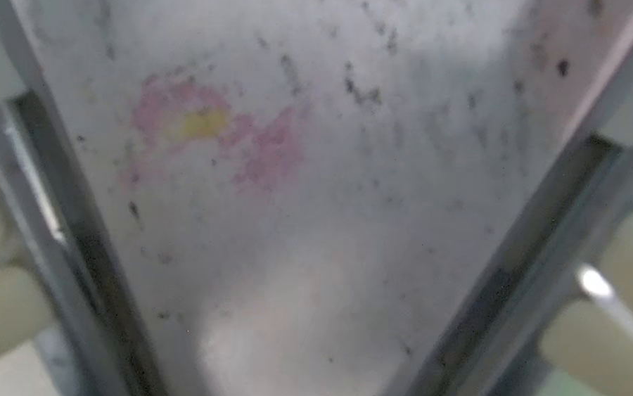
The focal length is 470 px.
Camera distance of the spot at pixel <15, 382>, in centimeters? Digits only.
8.6
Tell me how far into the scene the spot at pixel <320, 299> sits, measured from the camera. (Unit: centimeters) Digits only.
8.6
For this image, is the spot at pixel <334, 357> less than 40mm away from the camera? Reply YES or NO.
NO
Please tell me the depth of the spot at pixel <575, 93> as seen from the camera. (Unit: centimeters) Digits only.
7.8
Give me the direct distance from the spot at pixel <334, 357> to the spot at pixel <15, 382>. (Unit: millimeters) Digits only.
61
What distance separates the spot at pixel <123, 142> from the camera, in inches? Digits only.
2.9
